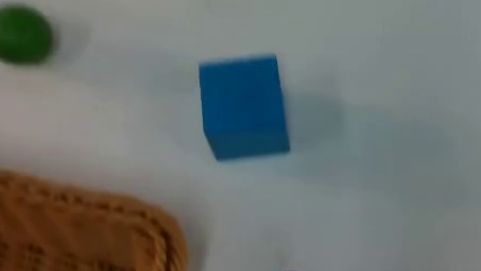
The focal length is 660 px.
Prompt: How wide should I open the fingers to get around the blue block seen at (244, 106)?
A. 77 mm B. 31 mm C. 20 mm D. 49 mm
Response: D

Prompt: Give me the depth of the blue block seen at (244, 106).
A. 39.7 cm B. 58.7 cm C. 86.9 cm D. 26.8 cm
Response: A

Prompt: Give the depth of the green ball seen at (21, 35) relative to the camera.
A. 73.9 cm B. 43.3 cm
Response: B

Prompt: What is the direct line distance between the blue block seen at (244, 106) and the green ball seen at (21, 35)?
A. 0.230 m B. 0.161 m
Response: B

